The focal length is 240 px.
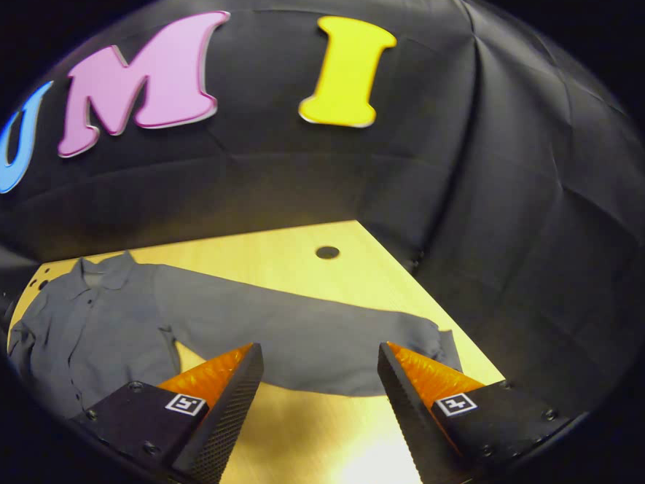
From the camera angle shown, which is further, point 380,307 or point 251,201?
point 251,201

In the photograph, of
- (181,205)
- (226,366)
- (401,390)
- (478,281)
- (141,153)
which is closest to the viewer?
(401,390)

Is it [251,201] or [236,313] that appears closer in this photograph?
[236,313]

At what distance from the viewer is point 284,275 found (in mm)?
451

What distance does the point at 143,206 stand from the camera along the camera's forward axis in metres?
0.417

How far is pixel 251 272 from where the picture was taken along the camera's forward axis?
0.452m

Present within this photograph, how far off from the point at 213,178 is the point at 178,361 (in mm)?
398

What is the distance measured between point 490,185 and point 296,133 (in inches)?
19.81

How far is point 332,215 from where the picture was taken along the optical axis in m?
0.638

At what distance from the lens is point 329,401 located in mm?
222

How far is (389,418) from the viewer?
199mm

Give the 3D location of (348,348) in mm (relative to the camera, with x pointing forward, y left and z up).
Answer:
(300, -37, -172)

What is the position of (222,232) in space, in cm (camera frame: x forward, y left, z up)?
(56.2, 25.6, 2.8)

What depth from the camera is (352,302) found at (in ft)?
1.297

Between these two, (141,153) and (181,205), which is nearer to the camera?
(141,153)

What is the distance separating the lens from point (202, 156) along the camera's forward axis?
1.288ft

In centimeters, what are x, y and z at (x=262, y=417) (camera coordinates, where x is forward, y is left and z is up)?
(19.3, 7.1, -23.2)

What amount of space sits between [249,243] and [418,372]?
516 mm

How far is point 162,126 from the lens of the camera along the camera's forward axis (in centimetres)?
30.5

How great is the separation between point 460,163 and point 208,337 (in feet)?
2.427

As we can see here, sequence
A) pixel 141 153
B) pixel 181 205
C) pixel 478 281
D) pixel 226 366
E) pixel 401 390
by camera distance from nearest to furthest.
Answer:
pixel 401 390 → pixel 226 366 → pixel 141 153 → pixel 181 205 → pixel 478 281

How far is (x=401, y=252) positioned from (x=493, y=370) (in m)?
0.514

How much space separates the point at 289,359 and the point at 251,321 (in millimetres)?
98
